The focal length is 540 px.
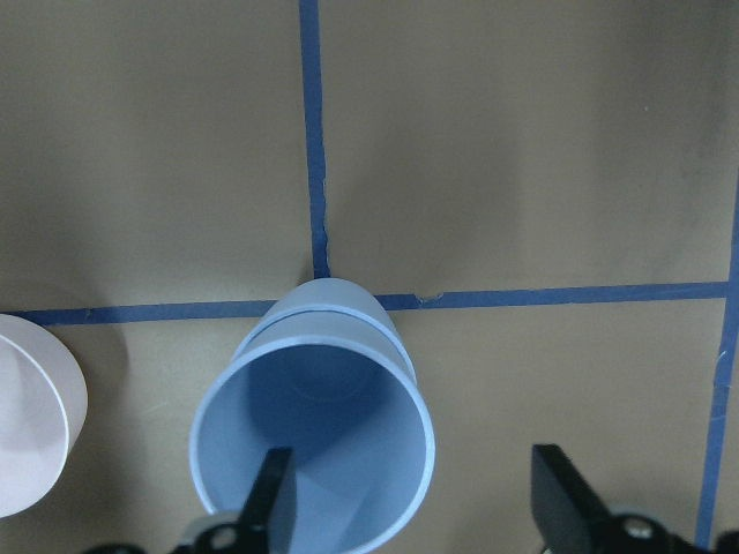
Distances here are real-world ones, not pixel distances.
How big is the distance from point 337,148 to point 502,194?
0.313 feet

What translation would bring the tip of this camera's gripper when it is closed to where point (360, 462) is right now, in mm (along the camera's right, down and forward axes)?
(-16, 21, 67)

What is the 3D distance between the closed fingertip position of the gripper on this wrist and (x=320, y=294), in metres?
0.100

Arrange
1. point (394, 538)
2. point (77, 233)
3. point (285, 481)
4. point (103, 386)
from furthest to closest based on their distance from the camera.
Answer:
point (394, 538), point (103, 386), point (77, 233), point (285, 481)

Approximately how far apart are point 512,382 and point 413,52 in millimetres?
199

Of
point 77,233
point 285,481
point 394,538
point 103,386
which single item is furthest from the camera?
point 394,538

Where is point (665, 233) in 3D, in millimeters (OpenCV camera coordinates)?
(168, -25, 307)

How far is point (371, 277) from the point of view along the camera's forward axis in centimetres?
31.2

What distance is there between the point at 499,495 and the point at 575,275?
0.150m

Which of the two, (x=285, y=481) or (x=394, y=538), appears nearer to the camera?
(x=285, y=481)

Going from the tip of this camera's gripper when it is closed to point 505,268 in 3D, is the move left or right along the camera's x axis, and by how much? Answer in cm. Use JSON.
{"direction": "right", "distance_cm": 6.5}

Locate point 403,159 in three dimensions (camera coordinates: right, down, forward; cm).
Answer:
(1.7, -6.5, 29.7)

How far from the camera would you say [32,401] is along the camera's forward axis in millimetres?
325

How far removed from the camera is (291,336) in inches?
6.68

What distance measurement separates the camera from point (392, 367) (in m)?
0.168

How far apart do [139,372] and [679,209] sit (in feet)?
1.080

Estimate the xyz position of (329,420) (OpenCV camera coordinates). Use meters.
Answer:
(-0.022, 0.074, 0.277)

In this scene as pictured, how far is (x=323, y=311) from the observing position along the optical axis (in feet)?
0.686

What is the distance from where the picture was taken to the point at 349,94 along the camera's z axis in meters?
0.288

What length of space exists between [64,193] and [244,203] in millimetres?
101

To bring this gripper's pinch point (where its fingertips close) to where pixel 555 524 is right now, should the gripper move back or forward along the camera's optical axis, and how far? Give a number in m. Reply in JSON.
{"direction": "back", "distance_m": 0.029}

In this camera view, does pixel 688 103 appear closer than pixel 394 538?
Yes

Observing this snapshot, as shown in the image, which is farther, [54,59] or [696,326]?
[696,326]

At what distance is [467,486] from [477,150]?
0.210 metres

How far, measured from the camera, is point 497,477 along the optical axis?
342 mm

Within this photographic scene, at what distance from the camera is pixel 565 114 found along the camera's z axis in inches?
11.48

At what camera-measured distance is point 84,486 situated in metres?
0.341
